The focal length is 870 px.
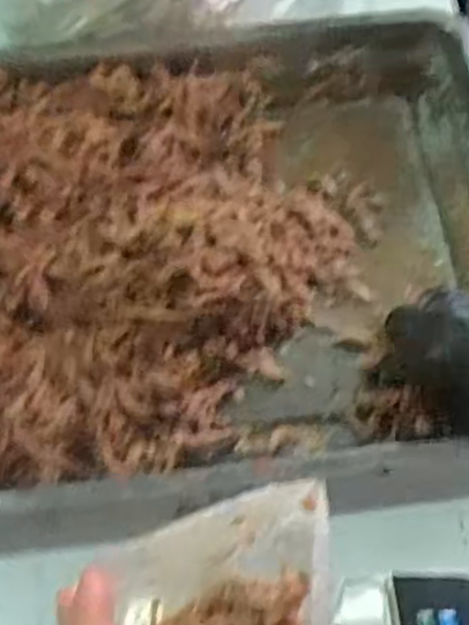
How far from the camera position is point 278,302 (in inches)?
23.80

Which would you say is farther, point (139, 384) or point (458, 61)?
point (458, 61)

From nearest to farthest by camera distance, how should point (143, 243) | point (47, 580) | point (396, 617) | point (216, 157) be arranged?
point (396, 617) < point (47, 580) < point (143, 243) < point (216, 157)

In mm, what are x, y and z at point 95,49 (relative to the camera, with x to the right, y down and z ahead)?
(-114, -217, 729)

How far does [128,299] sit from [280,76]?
0.26 meters

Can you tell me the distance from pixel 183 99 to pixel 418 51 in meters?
0.20

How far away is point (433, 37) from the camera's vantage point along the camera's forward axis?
28.05 inches

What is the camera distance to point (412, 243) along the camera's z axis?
64.7cm

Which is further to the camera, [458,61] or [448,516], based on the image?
[458,61]

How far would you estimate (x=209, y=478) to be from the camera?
20.73 inches

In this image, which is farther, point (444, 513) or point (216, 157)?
point (216, 157)

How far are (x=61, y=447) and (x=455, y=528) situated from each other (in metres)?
0.26

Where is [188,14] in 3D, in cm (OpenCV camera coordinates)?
(-3.8, -24.7, 73.1)

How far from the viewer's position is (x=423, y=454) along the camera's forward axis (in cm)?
53.1

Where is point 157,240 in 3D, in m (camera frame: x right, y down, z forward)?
(-0.053, -0.050, 0.612)

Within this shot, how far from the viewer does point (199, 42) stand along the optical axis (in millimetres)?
735

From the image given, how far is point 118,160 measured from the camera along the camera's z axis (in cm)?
66.5

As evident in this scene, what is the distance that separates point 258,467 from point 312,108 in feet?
1.07

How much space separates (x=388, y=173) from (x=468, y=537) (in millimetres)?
289

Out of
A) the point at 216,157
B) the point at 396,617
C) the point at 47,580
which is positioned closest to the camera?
the point at 396,617

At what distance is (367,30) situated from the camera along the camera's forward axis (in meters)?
0.71

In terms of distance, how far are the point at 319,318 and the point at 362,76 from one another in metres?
0.23

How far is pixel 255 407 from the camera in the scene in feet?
1.93
